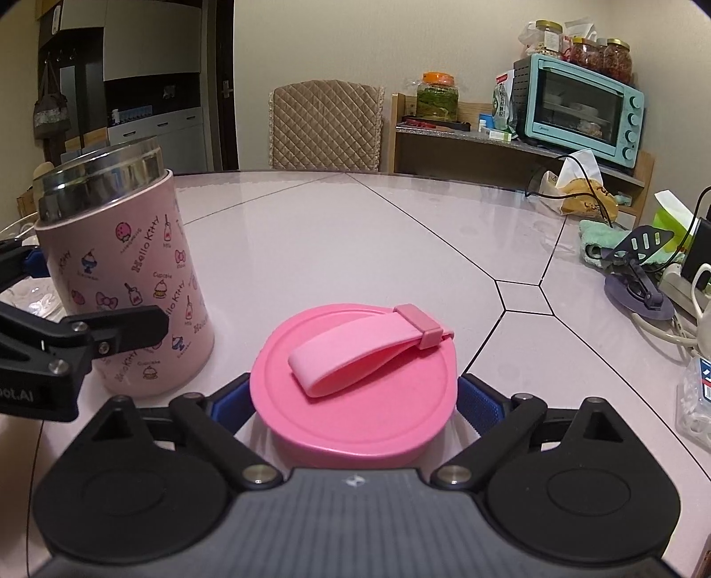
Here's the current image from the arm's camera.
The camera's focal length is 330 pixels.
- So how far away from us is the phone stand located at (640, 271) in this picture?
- Around 9.3 in
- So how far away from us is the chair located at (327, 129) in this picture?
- Around 42.1 in
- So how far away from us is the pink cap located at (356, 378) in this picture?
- Around 5.1 in
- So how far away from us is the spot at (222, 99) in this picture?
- Around 96.3 in
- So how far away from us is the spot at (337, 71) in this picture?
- Around 41.5 in
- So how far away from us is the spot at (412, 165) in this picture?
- Around 45.7 in
